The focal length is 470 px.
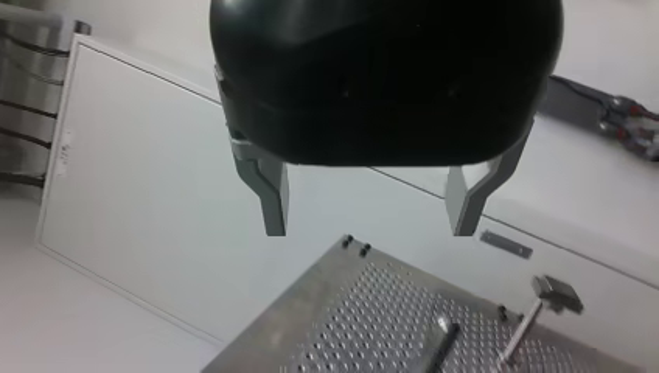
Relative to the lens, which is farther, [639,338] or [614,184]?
[614,184]

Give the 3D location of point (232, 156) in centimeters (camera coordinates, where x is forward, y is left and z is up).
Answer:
(127.5, 27.7, 12.2)

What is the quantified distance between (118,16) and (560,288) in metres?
1.650

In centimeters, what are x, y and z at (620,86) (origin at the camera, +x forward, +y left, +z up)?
(127.5, -77.0, 31.0)

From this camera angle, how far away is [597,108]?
1.256 m

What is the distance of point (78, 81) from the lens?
1.383m

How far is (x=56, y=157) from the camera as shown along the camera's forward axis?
1.464m

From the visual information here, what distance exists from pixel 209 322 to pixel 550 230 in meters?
0.985

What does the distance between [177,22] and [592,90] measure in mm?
1273

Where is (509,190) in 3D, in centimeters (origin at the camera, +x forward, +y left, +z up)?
(134.3, -49.4, 3.1)

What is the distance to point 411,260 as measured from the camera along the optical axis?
3.887 feet

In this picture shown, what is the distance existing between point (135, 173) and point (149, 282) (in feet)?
1.103

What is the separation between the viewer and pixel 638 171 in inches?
49.87

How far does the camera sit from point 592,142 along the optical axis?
1.276 metres

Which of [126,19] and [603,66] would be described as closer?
[603,66]

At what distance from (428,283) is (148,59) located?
110.7 centimetres

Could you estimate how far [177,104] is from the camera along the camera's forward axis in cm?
129.2

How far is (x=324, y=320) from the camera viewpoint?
0.480m

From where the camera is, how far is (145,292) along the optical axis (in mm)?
1463

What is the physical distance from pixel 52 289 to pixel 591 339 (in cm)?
146.1

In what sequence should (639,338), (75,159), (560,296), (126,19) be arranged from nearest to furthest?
(560,296) → (639,338) → (75,159) → (126,19)

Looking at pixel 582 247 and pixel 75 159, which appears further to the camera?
pixel 75 159

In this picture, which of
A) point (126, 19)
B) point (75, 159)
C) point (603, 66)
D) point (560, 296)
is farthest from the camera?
point (126, 19)
